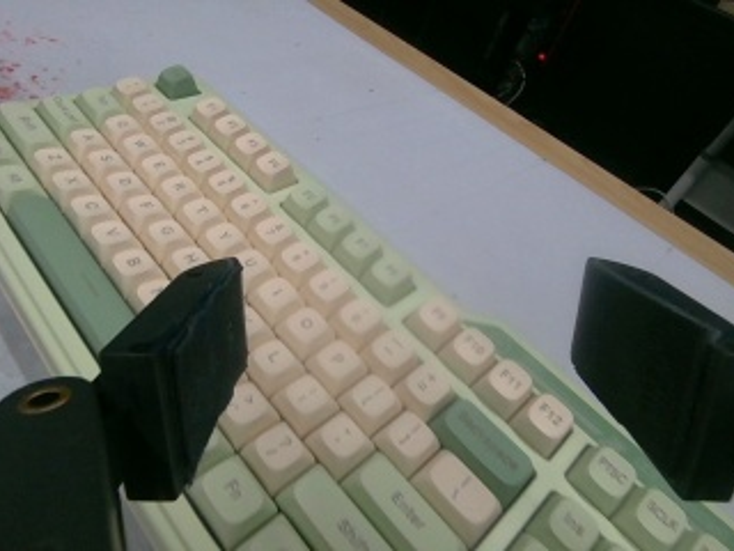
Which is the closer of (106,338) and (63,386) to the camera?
(63,386)

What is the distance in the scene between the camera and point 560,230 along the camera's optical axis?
0.346 meters

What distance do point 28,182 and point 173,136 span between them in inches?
2.67

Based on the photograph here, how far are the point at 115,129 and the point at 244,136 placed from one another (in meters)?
0.063

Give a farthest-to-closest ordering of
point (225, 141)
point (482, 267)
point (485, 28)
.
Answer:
point (485, 28) > point (482, 267) > point (225, 141)

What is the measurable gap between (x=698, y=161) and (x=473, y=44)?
79.5cm

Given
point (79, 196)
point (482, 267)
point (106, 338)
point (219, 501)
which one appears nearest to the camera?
point (219, 501)

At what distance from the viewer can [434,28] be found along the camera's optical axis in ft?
5.542

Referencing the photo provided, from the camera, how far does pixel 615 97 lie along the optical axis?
154.7cm

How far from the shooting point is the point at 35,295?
7.25 inches

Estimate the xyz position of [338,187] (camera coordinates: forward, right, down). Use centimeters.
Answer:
(31.6, -1.8, -5.6)

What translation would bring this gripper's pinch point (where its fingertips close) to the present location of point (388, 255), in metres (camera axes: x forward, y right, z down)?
(0.109, 0.000, -0.015)

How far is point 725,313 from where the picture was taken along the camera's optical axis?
326 millimetres

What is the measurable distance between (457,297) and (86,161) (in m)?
0.196

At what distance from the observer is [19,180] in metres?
0.211

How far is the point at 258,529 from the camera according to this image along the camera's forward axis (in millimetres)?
142

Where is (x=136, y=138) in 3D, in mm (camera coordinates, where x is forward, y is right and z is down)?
(247, -114, -68)

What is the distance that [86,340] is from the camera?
0.177m

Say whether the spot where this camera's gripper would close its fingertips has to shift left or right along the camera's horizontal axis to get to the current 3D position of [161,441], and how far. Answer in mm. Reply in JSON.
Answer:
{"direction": "left", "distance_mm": 38}

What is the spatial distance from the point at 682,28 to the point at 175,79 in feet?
5.127

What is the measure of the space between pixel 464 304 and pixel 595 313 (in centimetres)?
17.9

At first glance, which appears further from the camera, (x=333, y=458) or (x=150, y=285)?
(x=150, y=285)

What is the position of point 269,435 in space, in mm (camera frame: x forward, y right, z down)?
(160, -31, 51)

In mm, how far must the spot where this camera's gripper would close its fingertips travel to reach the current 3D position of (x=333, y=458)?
74

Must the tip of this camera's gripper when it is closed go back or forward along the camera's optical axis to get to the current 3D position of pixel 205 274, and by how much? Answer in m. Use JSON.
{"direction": "back", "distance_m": 0.021}

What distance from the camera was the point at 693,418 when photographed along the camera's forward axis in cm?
7.1

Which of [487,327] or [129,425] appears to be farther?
[487,327]
